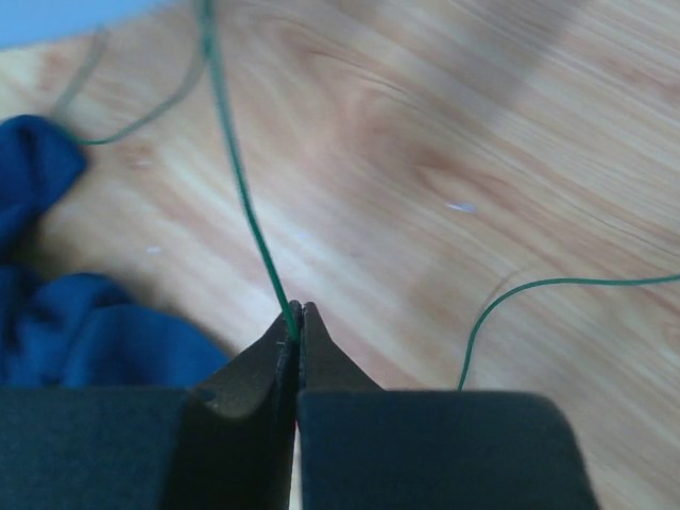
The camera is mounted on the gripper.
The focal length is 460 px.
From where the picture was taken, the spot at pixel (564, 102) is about 8.2 inches away.
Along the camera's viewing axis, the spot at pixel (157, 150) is 10.2 inches out.
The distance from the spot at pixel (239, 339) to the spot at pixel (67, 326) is 3.4 inches.
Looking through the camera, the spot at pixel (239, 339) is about 9.6 inches away.
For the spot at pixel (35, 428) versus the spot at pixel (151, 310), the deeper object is the spot at pixel (151, 310).
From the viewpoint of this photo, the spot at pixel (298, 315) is 5.0 inches away.
